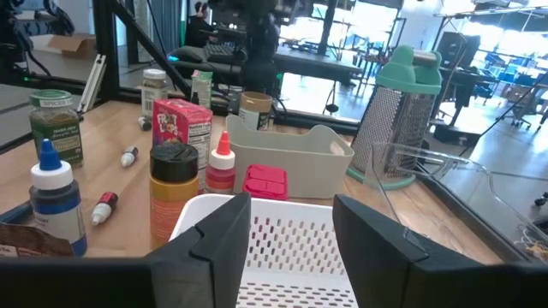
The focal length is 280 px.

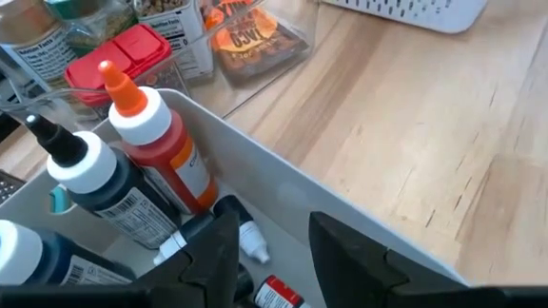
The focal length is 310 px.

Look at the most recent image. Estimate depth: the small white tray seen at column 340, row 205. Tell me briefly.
Close to 126mm.
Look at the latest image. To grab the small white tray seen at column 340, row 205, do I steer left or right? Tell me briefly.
Confirmed: right.
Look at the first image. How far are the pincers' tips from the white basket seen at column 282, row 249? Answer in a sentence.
The fingertips are 184mm from the white basket seen at column 282, row 249.
